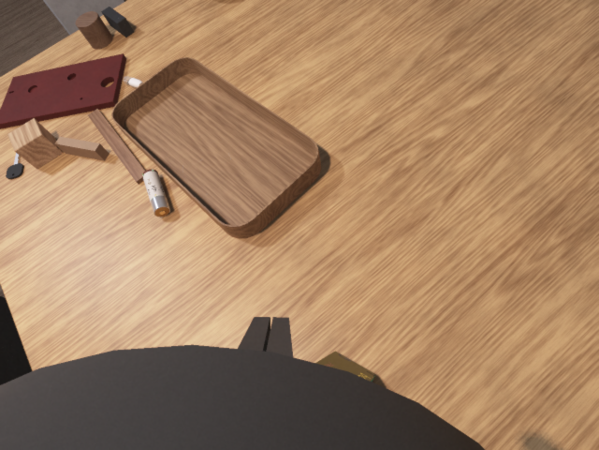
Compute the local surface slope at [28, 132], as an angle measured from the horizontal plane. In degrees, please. 0
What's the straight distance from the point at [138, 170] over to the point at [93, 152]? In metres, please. 0.080
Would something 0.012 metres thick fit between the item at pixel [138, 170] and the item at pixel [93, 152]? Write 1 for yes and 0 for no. 0
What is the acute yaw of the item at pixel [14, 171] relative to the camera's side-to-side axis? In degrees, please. 78
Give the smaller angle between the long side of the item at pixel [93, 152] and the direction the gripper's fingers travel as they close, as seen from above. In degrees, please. 17
